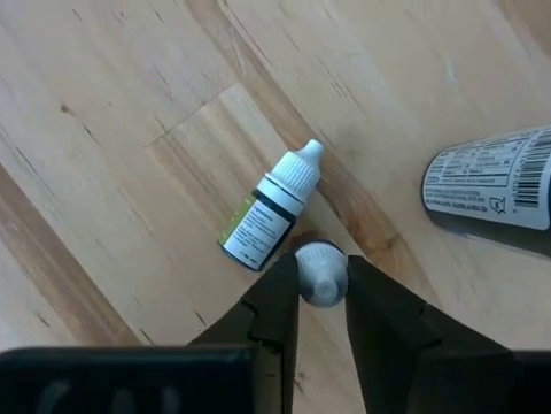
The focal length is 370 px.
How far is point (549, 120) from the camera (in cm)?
15.0
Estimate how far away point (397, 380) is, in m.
0.07
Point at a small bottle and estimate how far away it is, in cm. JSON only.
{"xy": [255, 234], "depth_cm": 12.5}
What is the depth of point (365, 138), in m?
0.14
